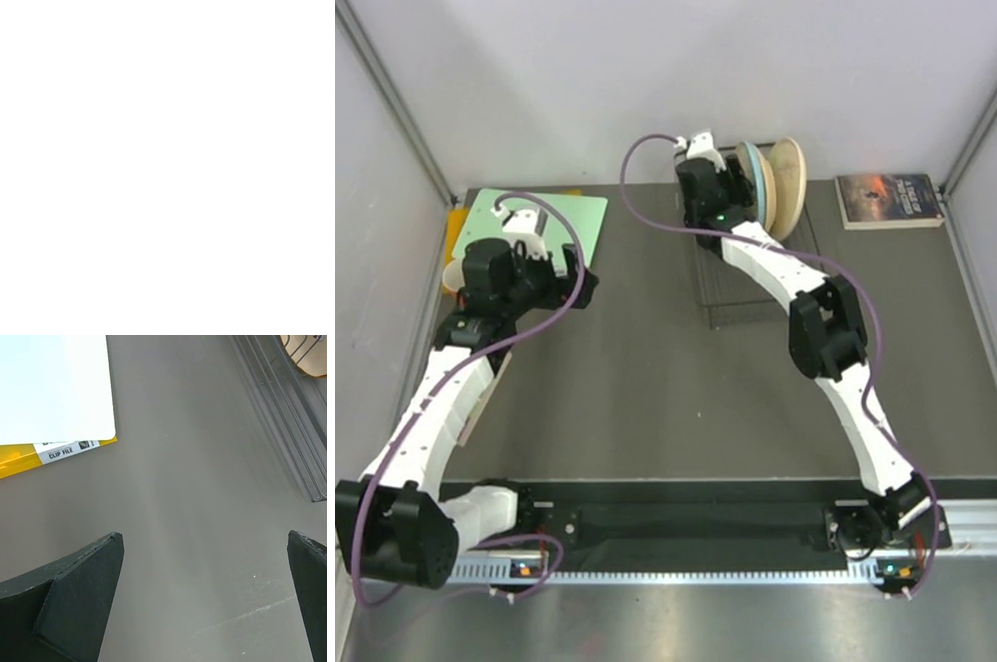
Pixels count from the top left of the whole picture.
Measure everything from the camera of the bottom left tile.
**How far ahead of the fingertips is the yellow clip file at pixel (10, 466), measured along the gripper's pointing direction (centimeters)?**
~16 cm

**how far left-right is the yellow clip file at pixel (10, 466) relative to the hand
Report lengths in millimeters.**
224 mm left

